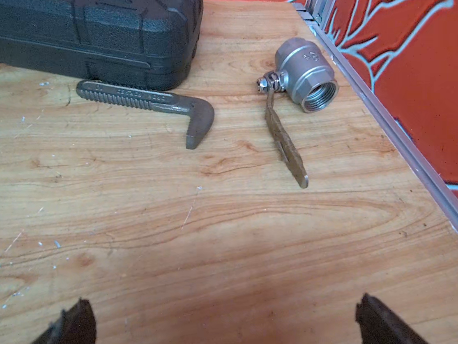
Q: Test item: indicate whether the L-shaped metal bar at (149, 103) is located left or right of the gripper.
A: Left
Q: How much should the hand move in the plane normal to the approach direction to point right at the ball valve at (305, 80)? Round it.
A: Right by 7 cm / up by 3 cm
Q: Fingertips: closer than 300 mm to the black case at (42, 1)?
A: Yes
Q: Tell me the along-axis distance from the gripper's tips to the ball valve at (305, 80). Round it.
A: Approx. 19 cm
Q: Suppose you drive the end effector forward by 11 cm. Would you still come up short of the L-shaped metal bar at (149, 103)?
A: Yes
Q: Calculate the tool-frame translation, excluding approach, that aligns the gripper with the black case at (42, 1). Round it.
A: Left by 14 cm / up by 9 cm
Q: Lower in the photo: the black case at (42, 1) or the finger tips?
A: The finger tips
